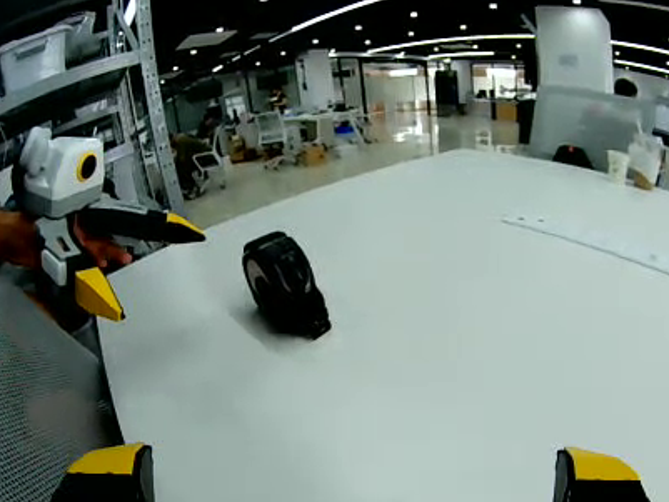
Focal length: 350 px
(1) Tell me how far into the scene the point at (244, 59) sits, measured from the camera. Use inches.
Solution: ~199.1 inches
(2) From the camera, how far is the point at (317, 449), in inches?
Solution: ~8.2 inches
(3) For this image, is the camera closer to the point at (231, 164) or not, when compared with the point at (90, 204)? (Y/N)
Solution: N
(4) Compute the norm of the vector from the point at (244, 59) to the point at (114, 205). Use inches.
Solution: ~229.5 inches
(5) Need depth of the point at (130, 464) from the camera. Use inches.
Solution: ~3.2 inches
(6) please estimate depth for the point at (543, 240)
Use inches.
Solution: ~17.2 inches
(7) Distance of the point at (231, 164) relative to the point at (543, 240), in inches?
Solution: ~204.5 inches
(8) How far does the camera sit from the point at (114, 205), in inches?
Solution: ~11.6 inches
